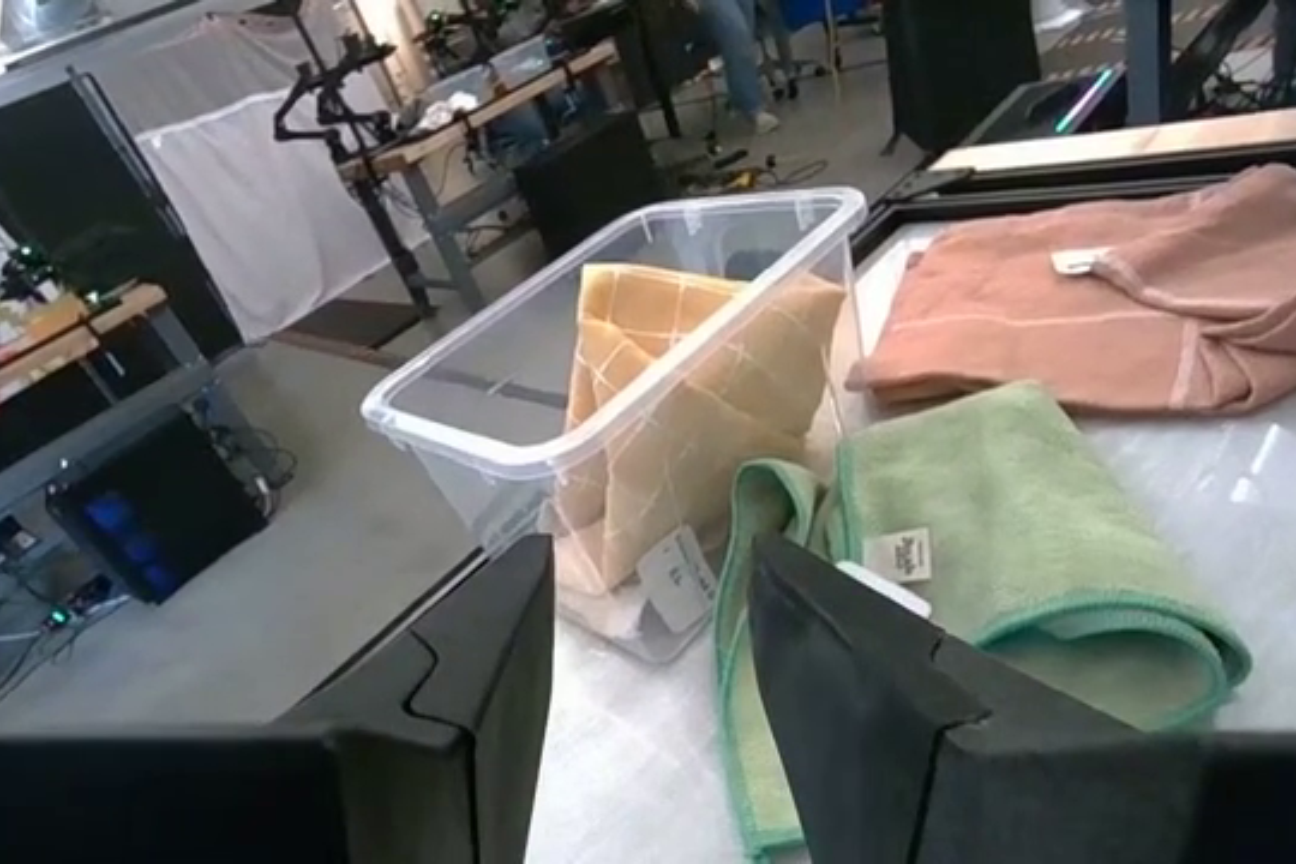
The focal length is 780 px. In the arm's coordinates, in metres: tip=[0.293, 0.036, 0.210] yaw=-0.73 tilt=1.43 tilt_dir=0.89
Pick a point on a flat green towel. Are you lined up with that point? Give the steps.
Flat green towel: at (994, 541)
Spot straight below the gripper: below the picture
Gap right in the picture ≈ 0.106 m
Gap up in the picture ≈ 0.182 m
Picture right, in the arm's axes = (cos(yaw), sin(yaw)) = (cos(-0.73), sin(-0.73)) = (0.745, -0.667)
Picture up, in the arm's axes = (-sin(yaw), cos(yaw)) = (0.667, 0.745)
Move = gap right × picture right + gap up × picture up = 0.106 × (0.745, -0.667) + 0.182 × (0.667, 0.745) = (0.200, 0.065) m
New position = tip + move = (0.293, 0.036) + (0.200, 0.065) = (0.493, 0.101) m
Distance to move = √(0.200² + 0.065²) = 0.210 m
Lined up (within 0.02 m)? 0.210 ≥ 0.02, so no
